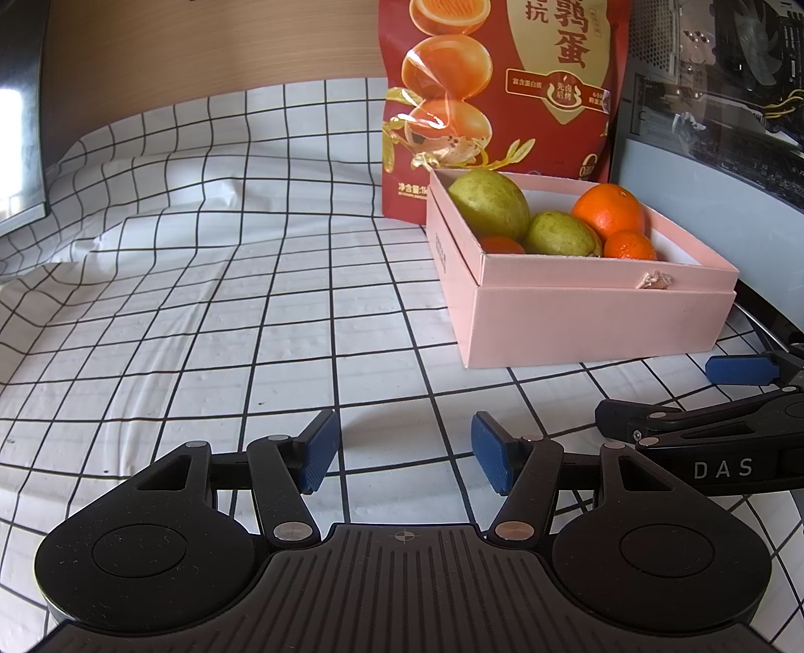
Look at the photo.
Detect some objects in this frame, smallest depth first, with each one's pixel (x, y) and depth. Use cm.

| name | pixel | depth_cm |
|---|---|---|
| pink box | [505, 310] | 18.0 |
| orange fruit | [624, 244] | 22.3 |
| orange fruit | [490, 244] | 23.0 |
| green pear | [490, 203] | 23.9 |
| green pear | [554, 232] | 24.4 |
| orange fruit | [609, 209] | 25.6 |
| orange fruit | [431, 17] | 26.1 |
| orange fruit | [456, 66] | 28.3 |
| red snack bag | [532, 86] | 28.5 |
| orange fruit | [438, 118] | 31.7 |

